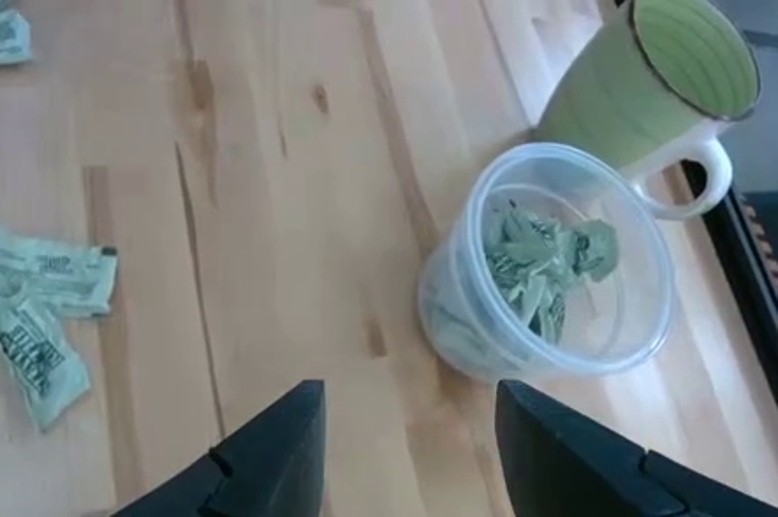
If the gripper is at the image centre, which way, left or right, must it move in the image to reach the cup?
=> right
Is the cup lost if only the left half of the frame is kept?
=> yes
